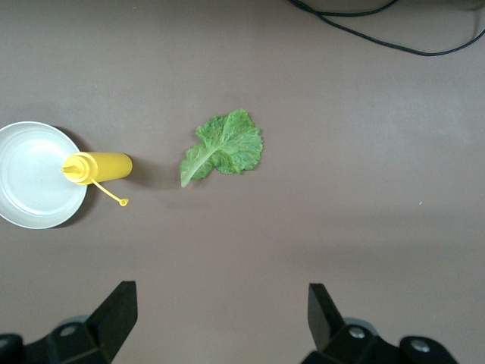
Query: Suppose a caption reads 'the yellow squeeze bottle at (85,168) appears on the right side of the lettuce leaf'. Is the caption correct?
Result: no
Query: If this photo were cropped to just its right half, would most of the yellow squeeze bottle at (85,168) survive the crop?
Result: no
